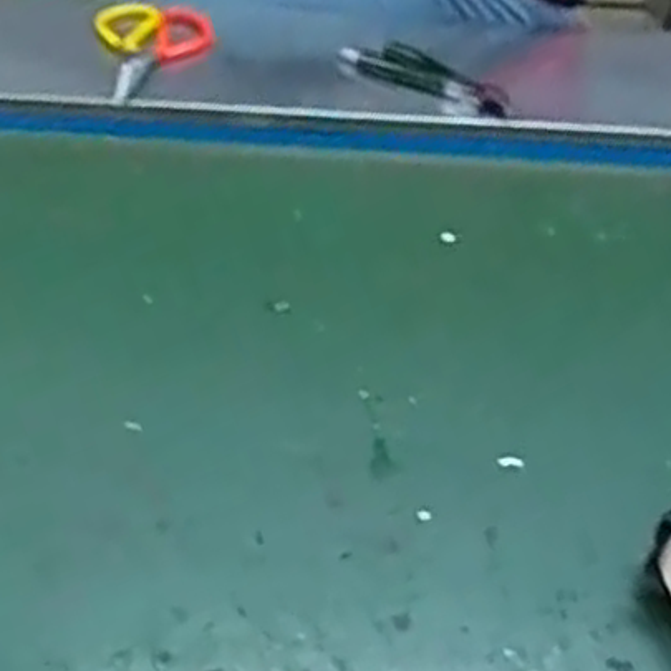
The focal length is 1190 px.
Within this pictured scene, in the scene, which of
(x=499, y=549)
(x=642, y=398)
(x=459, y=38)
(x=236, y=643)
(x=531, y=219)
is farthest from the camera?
(x=459, y=38)

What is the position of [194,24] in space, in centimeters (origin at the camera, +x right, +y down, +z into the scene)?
(-14.3, -30.9, 124.3)

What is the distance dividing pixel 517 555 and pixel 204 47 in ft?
2.207

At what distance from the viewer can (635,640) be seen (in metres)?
0.714

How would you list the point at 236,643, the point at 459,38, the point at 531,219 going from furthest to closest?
1. the point at 459,38
2. the point at 531,219
3. the point at 236,643

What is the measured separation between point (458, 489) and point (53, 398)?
286mm

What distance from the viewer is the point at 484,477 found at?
0.809 meters

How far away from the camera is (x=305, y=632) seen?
69.6 centimetres

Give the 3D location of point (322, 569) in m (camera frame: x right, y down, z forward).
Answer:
(-0.008, 0.147, 0.738)

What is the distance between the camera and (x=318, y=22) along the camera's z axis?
1.286 metres

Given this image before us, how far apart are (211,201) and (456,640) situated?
46.4 centimetres

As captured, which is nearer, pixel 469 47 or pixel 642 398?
pixel 642 398

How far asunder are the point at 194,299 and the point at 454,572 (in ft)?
1.044

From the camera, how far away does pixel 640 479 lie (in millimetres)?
807

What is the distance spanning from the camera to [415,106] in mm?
1200

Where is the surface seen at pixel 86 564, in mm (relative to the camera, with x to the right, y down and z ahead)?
(-152, 140, 713)

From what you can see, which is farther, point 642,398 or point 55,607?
point 642,398

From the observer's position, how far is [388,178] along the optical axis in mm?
1073

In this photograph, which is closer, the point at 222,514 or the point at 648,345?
the point at 222,514

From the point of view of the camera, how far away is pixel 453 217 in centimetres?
105.1

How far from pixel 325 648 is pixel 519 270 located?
418mm

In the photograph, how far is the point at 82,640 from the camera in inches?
26.34

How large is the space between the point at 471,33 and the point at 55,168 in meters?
0.547
